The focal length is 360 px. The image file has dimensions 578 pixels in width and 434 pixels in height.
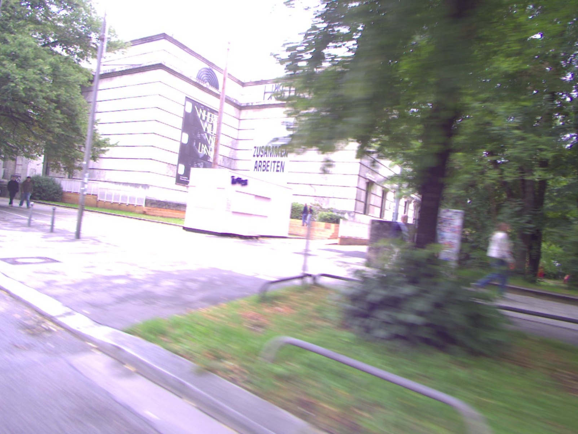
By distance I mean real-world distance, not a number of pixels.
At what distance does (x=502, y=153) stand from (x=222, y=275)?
18.7 feet

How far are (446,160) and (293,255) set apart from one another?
812 centimetres

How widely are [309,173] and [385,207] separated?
10644 mm

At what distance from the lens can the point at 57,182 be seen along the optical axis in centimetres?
3400

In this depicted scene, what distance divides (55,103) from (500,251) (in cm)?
1863

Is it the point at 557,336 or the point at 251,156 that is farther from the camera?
the point at 251,156

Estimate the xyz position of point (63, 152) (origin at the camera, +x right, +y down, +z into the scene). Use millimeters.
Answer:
(-11957, -3253, 19572)

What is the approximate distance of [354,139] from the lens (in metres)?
2.83

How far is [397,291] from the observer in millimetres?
4130

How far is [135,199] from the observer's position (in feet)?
94.8

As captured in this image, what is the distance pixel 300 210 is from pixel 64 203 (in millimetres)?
19292

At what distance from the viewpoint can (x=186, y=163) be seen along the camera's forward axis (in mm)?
34891

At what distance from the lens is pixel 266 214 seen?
2012cm

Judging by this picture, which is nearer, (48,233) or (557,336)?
(557,336)

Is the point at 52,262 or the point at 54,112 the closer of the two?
the point at 52,262

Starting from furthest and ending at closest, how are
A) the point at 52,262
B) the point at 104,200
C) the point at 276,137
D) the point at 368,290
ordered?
the point at 104,200
the point at 52,262
the point at 368,290
the point at 276,137

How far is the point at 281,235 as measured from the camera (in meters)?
21.6

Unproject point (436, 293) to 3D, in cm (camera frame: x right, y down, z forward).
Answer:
(168, 84, 396)

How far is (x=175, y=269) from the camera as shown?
7.82 metres

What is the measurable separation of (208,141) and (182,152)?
135 inches

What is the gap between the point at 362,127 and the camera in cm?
277

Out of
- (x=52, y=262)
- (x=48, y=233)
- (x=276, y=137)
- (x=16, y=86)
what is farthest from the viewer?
(x=16, y=86)

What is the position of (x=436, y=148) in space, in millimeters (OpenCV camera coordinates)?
(1803, -811, 4308)
